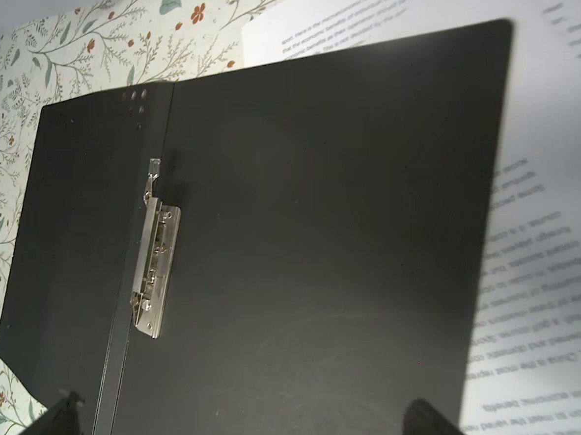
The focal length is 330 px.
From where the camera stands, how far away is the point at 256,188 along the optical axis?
22.7cm

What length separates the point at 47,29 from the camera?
16.76 inches

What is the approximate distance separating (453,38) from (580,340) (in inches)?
5.63

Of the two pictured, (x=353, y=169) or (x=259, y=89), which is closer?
(x=353, y=169)

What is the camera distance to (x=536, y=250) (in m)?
0.161

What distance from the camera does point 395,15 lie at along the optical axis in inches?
8.14

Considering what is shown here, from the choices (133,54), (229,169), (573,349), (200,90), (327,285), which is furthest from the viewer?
(133,54)

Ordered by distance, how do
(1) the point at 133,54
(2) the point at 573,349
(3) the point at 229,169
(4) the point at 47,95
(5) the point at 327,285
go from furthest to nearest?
(4) the point at 47,95 → (1) the point at 133,54 → (3) the point at 229,169 → (5) the point at 327,285 → (2) the point at 573,349

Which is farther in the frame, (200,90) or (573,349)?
(200,90)

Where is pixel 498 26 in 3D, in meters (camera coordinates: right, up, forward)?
(0.099, 0.087, 0.182)

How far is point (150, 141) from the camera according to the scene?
0.929 feet

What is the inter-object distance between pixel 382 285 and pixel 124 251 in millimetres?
217

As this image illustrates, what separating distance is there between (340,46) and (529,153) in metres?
0.118

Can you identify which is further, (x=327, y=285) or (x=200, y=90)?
(x=200, y=90)

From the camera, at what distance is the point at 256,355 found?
0.207 metres

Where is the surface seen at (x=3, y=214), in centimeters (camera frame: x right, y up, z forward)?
(-40.2, 0.4, 41.0)

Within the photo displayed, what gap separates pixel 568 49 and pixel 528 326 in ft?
0.380

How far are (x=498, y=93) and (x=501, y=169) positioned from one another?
0.035 metres

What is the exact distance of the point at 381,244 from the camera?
0.186m

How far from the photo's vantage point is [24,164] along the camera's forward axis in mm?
402

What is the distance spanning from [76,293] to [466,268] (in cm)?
32.6

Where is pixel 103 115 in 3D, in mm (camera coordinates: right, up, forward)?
(-194, 98, 322)

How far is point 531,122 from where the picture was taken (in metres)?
0.170
